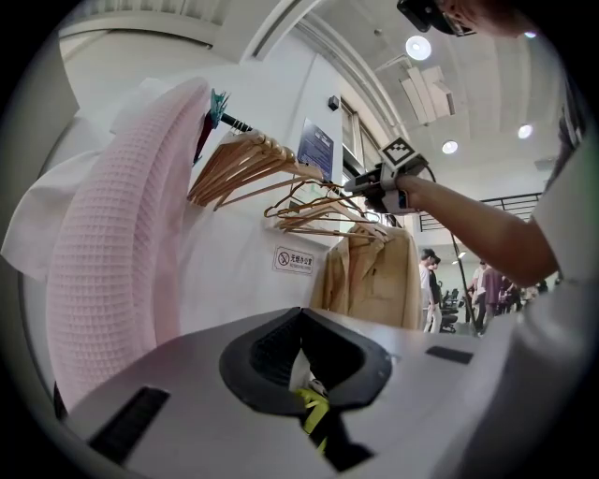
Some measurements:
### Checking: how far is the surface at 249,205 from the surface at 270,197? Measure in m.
0.107

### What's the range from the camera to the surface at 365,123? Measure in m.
2.840

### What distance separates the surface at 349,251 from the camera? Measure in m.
0.741

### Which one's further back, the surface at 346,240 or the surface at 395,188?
surface at 346,240

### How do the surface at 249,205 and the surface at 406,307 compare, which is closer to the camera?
surface at 406,307

